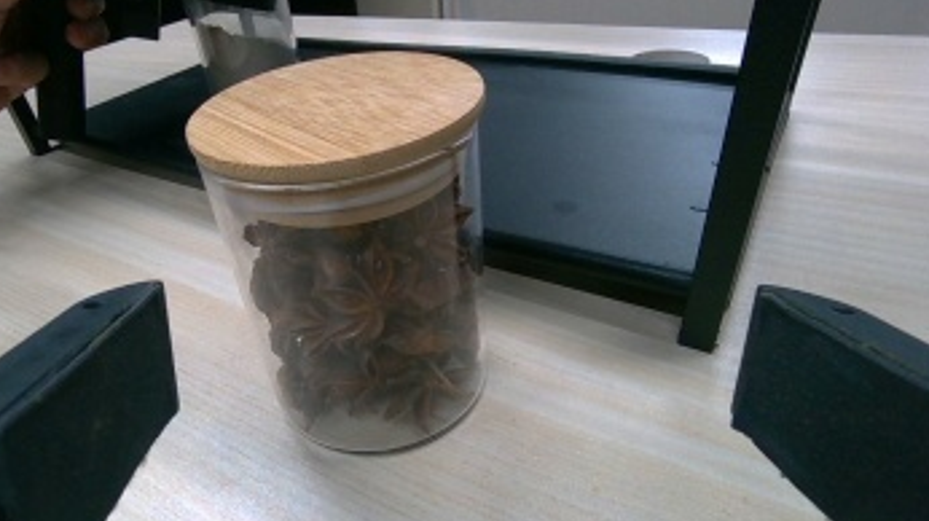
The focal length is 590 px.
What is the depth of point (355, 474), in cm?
15.4
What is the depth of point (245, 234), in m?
0.127
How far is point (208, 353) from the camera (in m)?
0.200
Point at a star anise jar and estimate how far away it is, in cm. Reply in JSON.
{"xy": [331, 143], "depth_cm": 11.5}
